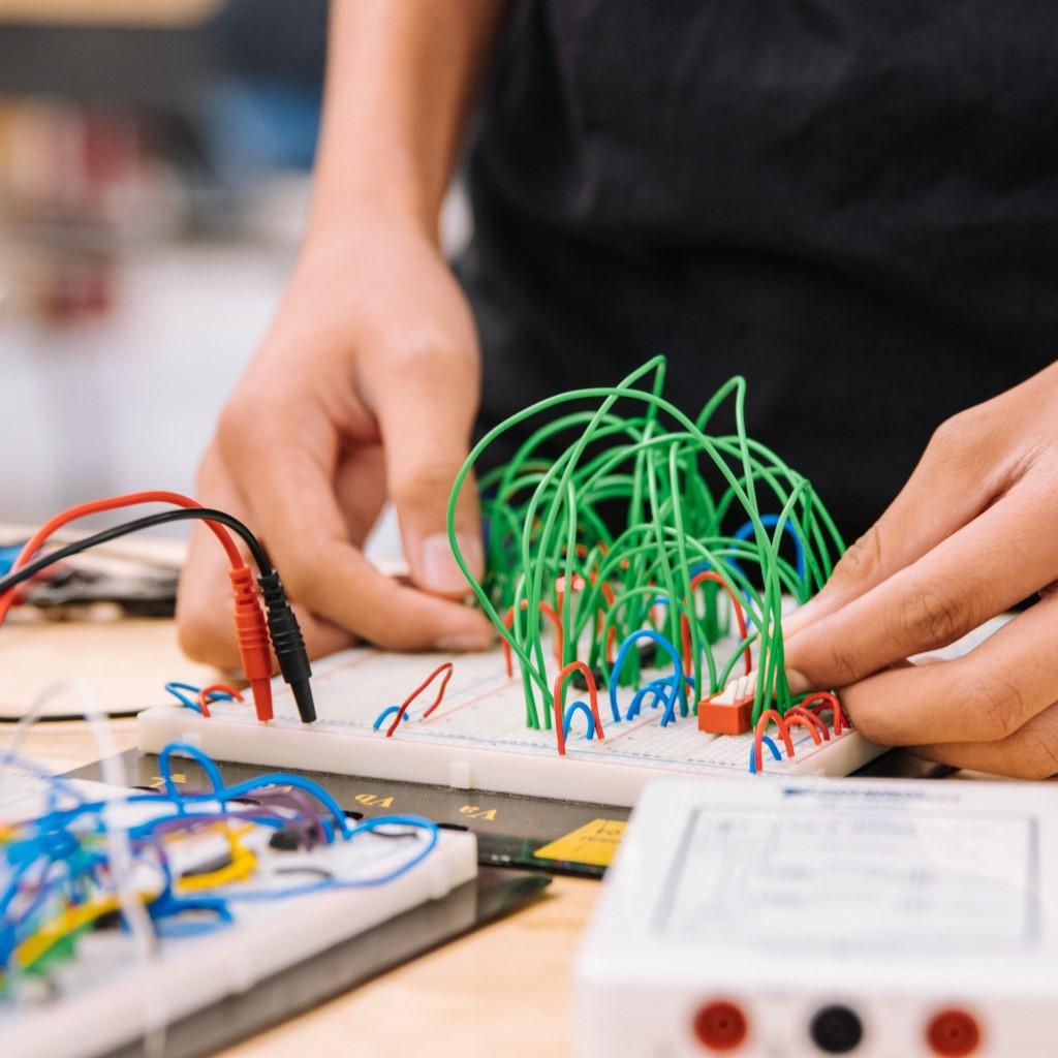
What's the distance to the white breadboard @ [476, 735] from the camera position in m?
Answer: ~0.504 m.
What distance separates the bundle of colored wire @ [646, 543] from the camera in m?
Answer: ~0.562 m.
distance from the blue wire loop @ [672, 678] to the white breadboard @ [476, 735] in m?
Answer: ~0.048 m.
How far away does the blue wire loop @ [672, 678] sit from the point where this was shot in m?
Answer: ~0.522 m.
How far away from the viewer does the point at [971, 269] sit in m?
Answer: ~0.644 m.
